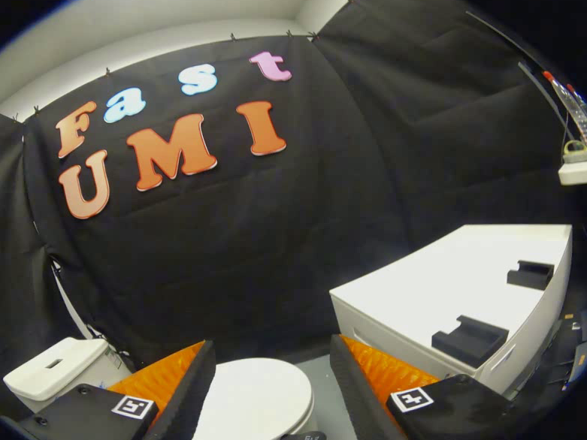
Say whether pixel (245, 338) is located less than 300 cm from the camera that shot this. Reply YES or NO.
YES.

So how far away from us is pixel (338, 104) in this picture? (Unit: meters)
Around 1.299 m.

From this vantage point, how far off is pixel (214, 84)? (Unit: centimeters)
Around 115.2 cm.

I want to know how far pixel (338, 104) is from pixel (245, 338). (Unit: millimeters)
Around 1608 mm.

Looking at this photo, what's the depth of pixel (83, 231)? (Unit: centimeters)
Around 97.2 cm.

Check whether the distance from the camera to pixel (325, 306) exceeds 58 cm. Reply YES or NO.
YES.

